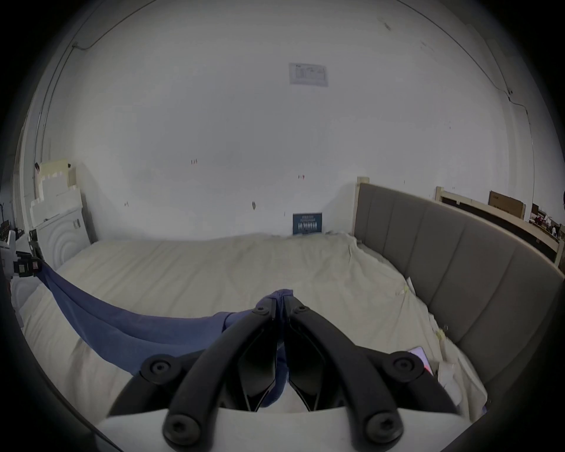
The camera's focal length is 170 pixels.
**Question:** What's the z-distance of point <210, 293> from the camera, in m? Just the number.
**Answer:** 0.486

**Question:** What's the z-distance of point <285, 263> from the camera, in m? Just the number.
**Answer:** 0.662

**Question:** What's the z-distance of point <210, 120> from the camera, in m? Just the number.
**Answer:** 0.756

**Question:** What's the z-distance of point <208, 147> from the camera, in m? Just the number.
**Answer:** 0.811

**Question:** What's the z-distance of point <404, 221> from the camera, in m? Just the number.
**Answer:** 0.478

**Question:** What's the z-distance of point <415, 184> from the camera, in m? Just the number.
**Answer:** 0.938

